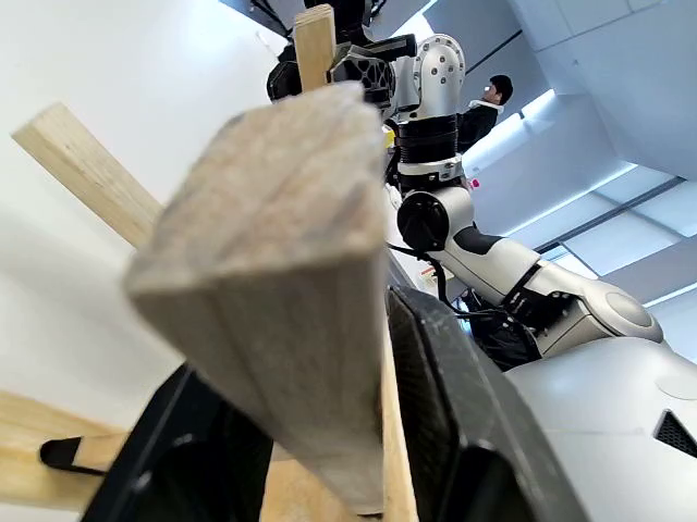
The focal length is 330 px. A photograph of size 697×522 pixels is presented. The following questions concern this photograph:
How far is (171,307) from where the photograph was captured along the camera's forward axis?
0.175 ft

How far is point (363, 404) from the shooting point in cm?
6.4

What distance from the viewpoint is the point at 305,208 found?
55 millimetres

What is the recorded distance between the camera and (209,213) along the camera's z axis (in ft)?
0.191

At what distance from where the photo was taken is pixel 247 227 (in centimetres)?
5.5

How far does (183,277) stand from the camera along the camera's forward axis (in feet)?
0.167
